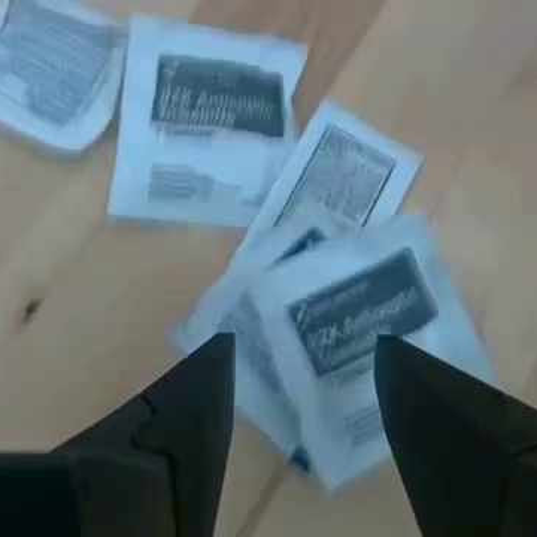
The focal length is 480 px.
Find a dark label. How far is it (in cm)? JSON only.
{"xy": [218, 94], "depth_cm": 13.1}
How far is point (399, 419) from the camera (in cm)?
9.1
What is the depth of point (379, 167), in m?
0.131
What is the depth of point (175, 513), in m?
0.061
